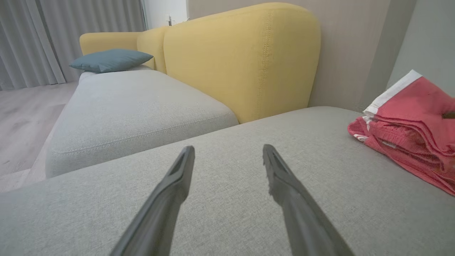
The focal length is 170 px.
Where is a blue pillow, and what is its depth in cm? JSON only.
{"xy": [111, 60], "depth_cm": 127.8}
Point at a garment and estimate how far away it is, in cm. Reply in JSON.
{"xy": [403, 128], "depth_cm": 25.9}
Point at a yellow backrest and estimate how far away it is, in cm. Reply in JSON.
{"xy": [242, 52], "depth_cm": 58.2}
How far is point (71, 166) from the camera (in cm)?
38.8
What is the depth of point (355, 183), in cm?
23.5
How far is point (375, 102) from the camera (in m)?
0.304
